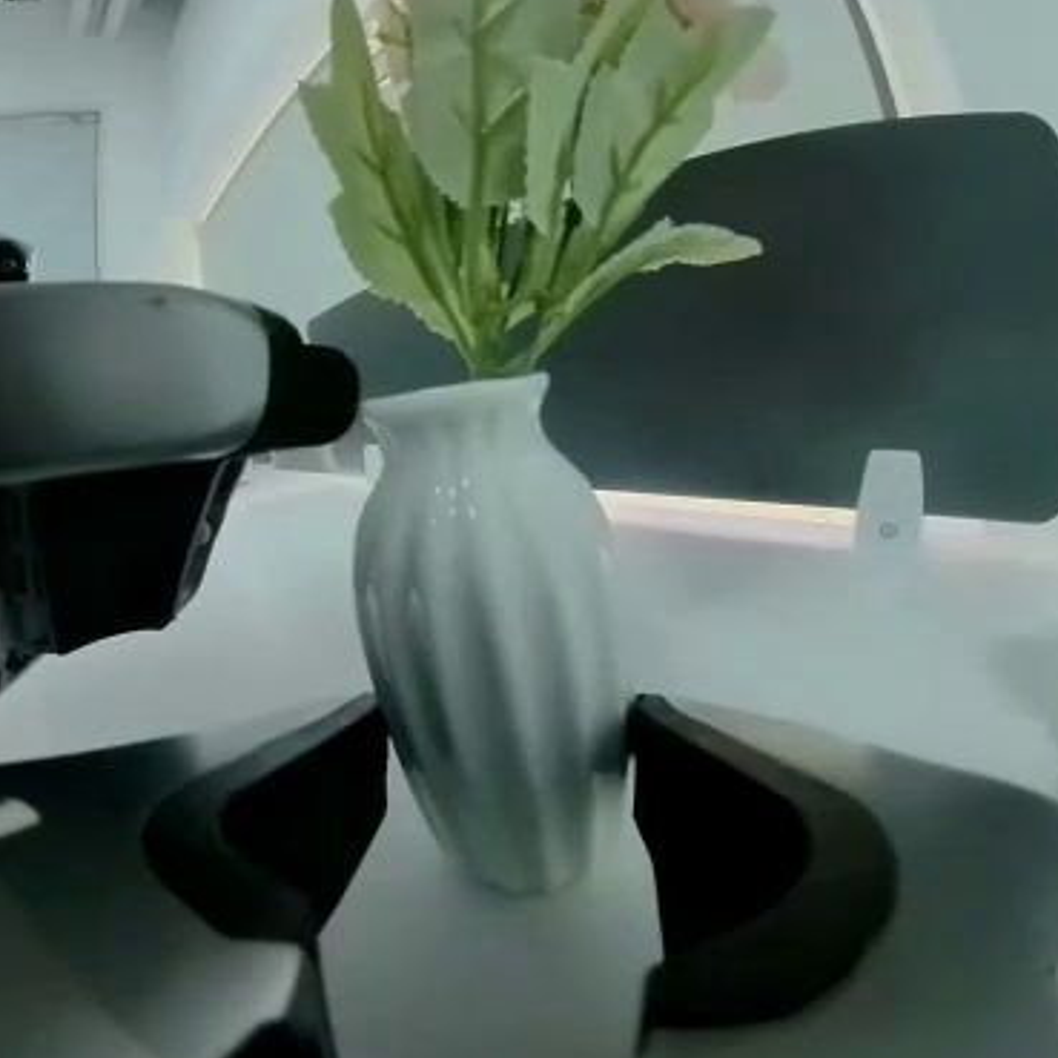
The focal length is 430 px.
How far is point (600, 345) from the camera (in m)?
0.315
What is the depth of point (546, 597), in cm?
6.8
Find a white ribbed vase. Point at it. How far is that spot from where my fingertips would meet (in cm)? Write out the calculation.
Where the fingertips would meet: pixel (493, 691), depth: about 10.7 cm
White ribbed vase: pixel (485, 623), depth: about 6.6 cm
Forward = object depth - fingertip depth = 6.6 - 10.7 = -4.1 cm
Right of the fingertips: about 0.2 cm
Down from the fingertips: about -3.2 cm
Straight-line distance = sqrt(forward^2 + right^2 + down^2) = sqrt((-4.1)^2 + 0.2^2 + (-3.2)^2) = 5.2 cm
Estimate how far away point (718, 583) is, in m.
0.229
